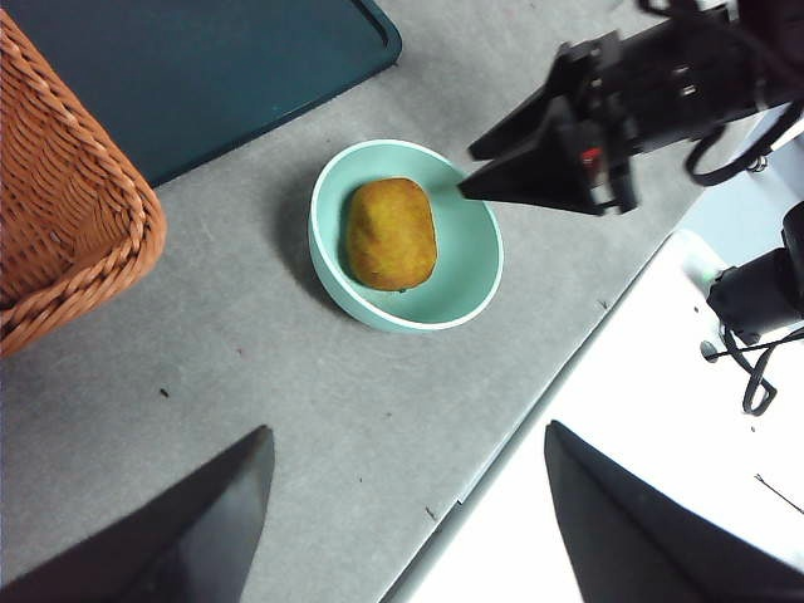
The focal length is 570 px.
Would you say the bowl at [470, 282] is less than 20 cm from the gripper's fingertips?
=> nope
If the end effector travels 11 cm straight along where it's pointed, does it stop short of the yellowish fruit?
=> yep
The yellowish fruit is to the right of the end effector, true?
=> nope
